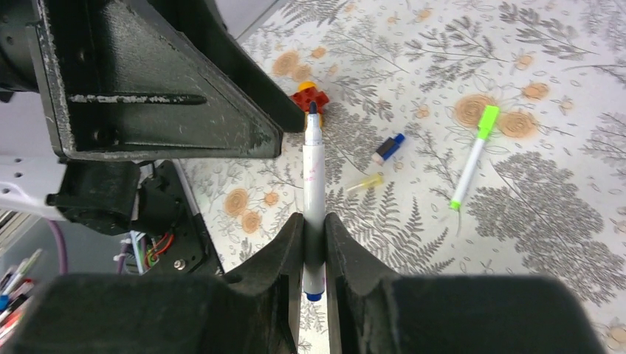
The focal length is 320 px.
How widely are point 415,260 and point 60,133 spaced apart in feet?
0.91

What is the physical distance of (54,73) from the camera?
11.5 cm

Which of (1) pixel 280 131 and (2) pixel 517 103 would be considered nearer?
(1) pixel 280 131

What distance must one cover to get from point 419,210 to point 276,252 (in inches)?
9.72

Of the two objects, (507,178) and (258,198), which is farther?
(258,198)

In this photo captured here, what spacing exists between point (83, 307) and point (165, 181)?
50.4cm

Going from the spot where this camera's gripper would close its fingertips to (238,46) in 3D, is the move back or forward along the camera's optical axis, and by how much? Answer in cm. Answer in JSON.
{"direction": "forward", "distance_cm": 4.2}

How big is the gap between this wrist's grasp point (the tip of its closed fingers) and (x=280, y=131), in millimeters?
44

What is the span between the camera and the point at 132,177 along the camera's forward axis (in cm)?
37.2

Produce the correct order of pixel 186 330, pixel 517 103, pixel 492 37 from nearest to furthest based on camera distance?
1. pixel 186 330
2. pixel 517 103
3. pixel 492 37

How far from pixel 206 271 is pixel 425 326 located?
1.365ft

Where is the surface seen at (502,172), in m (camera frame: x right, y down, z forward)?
(0.172, -0.008, 0.293)

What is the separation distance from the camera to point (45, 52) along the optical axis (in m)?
0.11

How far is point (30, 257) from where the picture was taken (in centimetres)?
60.1

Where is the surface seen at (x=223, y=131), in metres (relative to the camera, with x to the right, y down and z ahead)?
(-0.039, -0.021, 0.134)

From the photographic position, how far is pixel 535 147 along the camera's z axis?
0.944ft

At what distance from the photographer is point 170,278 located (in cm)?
3.4

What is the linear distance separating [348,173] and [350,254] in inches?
10.78

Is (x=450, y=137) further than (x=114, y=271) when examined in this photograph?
No

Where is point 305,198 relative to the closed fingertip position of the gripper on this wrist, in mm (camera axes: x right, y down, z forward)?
(-4, -11, -17)

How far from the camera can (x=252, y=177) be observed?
428mm

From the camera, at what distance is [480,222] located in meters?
0.29

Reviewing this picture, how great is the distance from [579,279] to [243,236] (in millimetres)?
333

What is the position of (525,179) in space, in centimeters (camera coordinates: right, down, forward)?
(18.6, -0.1, 28.2)

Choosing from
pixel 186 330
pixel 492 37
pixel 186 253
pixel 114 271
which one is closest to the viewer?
pixel 186 330

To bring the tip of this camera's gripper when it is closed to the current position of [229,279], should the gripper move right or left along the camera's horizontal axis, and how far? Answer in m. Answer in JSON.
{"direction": "left", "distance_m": 0.019}

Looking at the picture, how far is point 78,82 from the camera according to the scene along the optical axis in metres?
0.12
